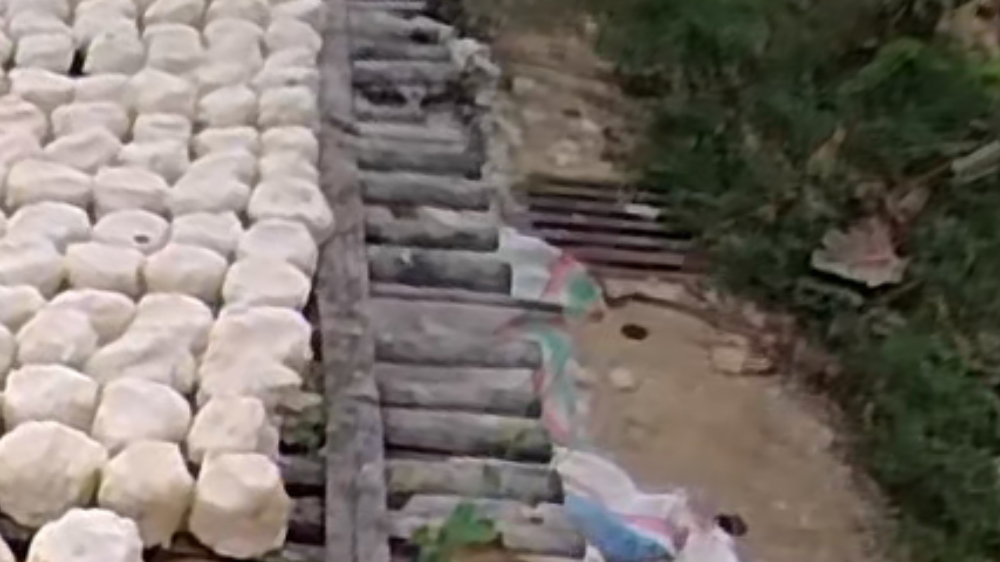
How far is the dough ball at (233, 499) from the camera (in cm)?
99.0
